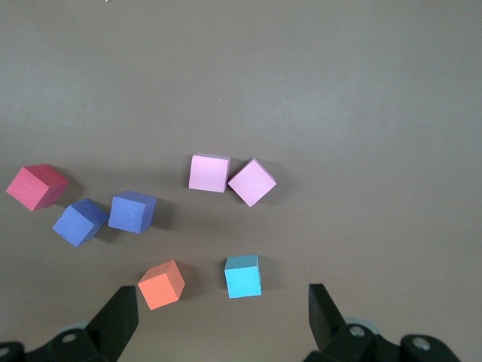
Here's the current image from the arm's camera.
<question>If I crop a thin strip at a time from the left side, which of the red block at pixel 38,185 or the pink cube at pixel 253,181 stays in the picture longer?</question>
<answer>the pink cube</answer>
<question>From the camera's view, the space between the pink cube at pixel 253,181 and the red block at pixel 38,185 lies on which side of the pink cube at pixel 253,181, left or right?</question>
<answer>left</answer>
